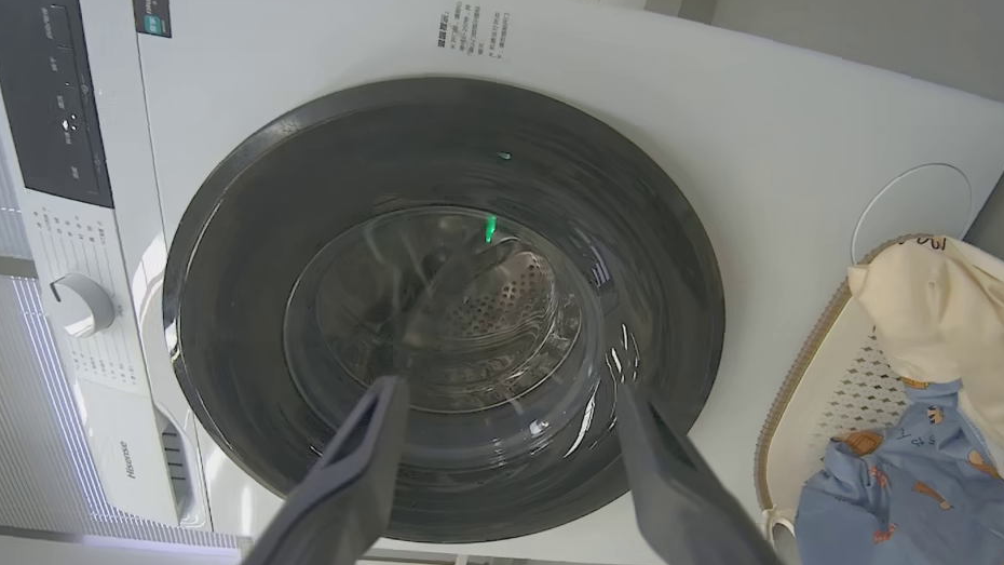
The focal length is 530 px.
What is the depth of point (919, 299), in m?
0.33
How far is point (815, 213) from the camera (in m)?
0.42
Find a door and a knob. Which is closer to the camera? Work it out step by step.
Door: at (260, 243), depth ≈ 39.0 cm
Knob: at (82, 305), depth ≈ 43.6 cm
Depths: 39.0 < 43.6
Closer to the camera: door
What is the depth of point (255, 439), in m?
0.48
